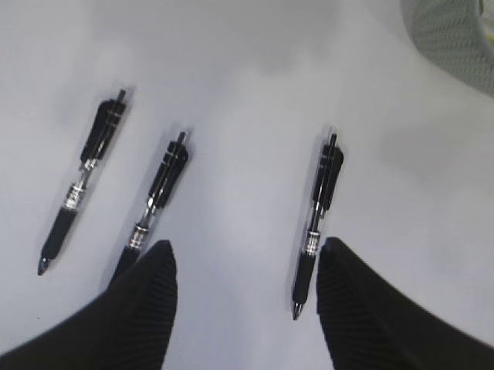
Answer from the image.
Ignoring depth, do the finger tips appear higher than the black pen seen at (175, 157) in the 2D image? no
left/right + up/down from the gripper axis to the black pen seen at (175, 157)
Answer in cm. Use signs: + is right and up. (-4.5, -2.7)
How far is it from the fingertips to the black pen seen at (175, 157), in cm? 15.3
